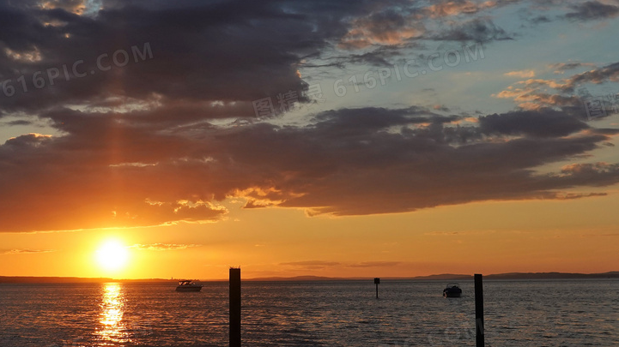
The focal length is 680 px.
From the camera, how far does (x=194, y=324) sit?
63.4m

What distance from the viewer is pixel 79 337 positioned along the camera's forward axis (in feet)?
168

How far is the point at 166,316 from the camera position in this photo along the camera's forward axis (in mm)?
78422

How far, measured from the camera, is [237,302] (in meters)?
14.7

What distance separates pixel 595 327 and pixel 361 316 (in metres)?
28.6

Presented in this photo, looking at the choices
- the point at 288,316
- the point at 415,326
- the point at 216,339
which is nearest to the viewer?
the point at 216,339

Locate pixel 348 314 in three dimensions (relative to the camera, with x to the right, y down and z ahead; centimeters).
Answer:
(447, 1605, 7586)

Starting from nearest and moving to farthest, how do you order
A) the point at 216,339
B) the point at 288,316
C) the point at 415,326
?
1. the point at 216,339
2. the point at 415,326
3. the point at 288,316

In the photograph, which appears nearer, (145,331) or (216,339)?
(216,339)

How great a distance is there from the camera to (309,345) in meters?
40.6

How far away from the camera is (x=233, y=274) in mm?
14864

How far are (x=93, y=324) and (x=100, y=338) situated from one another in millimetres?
18621

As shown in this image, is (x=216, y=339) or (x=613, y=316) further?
(x=613, y=316)

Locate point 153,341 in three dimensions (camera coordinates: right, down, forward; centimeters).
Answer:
(-1043, 1131, 4572)

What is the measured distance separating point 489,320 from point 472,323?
7.76 feet

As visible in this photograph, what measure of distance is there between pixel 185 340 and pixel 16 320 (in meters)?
40.0

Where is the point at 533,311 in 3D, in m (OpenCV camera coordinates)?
(25.20, 15.57, 74.25)

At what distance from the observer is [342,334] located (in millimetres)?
48661

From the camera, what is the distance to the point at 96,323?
68787 millimetres

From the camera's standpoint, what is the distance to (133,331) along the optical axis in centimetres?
5561

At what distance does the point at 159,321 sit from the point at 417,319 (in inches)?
1016

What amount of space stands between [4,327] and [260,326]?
82.1 feet
